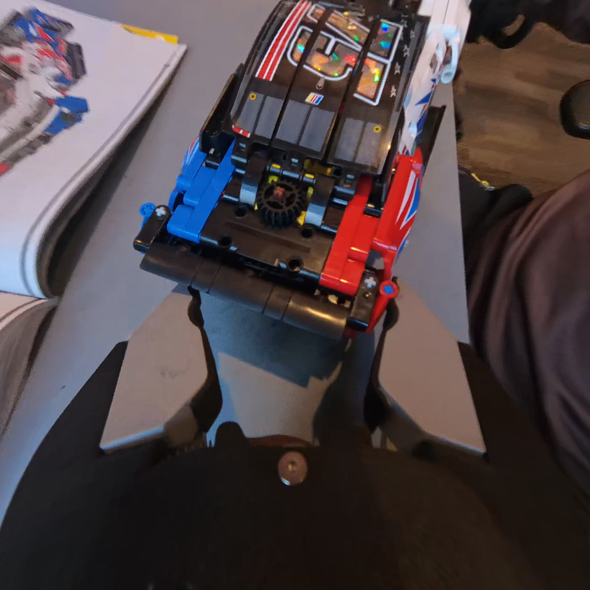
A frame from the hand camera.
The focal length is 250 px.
Where along the depth axis is point [81, 52], counting from the camera? Tell me briefly.
About 21.5 cm.
Tell me how far it is between point [423, 311] and point [302, 55]. Tell me briefly.
About 12.5 cm.
Looking at this photo, what's the depth of point [113, 49]? Tell me briefly.
21.9 cm.
From where this photo was taken, how far away is point [302, 55]? Tell me briefly.
Close to 11.2 cm.
Distance of point [281, 273] from the lens? Tell me briefly.
I'd say 10.8 cm.
For this image, determine the depth of point [407, 210]. Tell me briefly.
11.5 cm, roughly.
what is distance of point [186, 96] to the camera
Tell me briefly.
That's 21.8 cm.
Can you tell how far point [423, 311] is from the camera? Tell me briefly.
About 9.9 cm.
